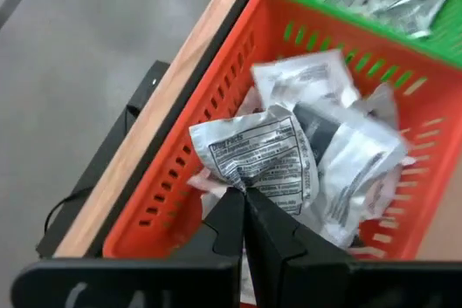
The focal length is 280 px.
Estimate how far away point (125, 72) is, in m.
1.15
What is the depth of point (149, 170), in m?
0.12
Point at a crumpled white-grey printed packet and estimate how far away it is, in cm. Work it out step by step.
Location: (263, 154)
Edges: (208, 122), (317, 177)
Apparent size = sqrt((317 - 208)^2 + (177 - 122)^2) = 122 px
Real size: about 4.5 cm
Distance from the camera = focal length * real size / apparent size = 280 * 4.5 / 122 = 10.3 cm
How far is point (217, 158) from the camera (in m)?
0.10
